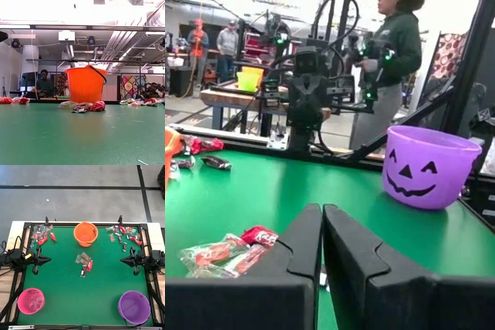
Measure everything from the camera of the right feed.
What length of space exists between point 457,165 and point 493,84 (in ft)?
8.48

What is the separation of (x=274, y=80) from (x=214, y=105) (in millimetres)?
1243

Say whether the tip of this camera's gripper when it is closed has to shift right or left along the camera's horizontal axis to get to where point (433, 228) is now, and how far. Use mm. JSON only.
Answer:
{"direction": "right", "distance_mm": 177}

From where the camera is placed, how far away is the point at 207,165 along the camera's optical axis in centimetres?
60.4

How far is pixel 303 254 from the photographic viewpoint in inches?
2.63

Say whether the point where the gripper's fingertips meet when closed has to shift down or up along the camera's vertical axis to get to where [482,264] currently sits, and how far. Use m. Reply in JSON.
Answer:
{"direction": "down", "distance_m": 0.124}

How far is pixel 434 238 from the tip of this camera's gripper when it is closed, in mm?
430

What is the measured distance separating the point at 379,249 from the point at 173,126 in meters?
0.85

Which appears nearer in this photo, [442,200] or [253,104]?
[442,200]

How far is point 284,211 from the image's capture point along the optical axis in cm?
48.3

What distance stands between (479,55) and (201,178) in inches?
26.01

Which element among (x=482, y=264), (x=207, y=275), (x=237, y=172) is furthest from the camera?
(x=237, y=172)

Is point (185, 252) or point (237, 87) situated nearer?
point (185, 252)

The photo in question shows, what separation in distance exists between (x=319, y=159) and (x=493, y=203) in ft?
1.31

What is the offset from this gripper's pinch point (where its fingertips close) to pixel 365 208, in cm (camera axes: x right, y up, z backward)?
(6.5, -5.9, -44.2)

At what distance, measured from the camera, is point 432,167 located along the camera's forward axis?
1.778ft

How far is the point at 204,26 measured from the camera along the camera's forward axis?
14.774 feet

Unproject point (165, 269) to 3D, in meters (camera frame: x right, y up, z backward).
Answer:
(-0.182, -0.116, -0.308)

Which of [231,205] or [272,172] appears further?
[272,172]

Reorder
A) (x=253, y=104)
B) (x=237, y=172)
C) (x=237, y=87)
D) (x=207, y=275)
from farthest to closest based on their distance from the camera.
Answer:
(x=237, y=87)
(x=253, y=104)
(x=237, y=172)
(x=207, y=275)

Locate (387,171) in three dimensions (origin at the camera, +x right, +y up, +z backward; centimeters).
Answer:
(11.3, -1.4, -61.2)

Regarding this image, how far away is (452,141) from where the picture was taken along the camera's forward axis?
65.3 cm

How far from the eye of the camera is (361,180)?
2.270 feet

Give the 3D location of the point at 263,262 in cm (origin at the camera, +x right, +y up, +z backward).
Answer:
(-1.4, -2.1, -6.2)

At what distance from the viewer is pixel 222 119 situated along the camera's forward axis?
1747 mm

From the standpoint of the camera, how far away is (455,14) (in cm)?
358.2

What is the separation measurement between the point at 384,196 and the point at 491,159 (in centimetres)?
295.1
